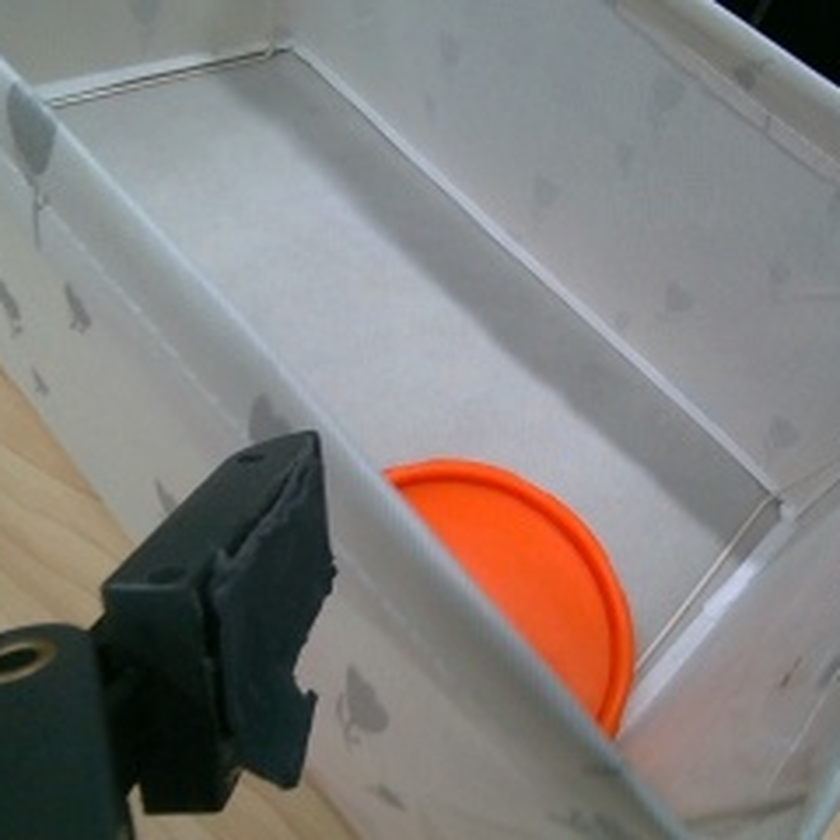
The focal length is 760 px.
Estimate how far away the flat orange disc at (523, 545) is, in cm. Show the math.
True size ≈ 12.3 cm
Edges: (449, 460), (633, 671)
Size in pixels = sqrt((633 - 449)^2 + (671 - 460)^2) = 280 px
Distance from the camera = focal length * true size / size in pixels = 760 * 12.3 / 280 = 33.4 cm
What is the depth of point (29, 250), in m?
0.201
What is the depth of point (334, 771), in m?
0.244
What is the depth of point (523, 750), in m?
0.141
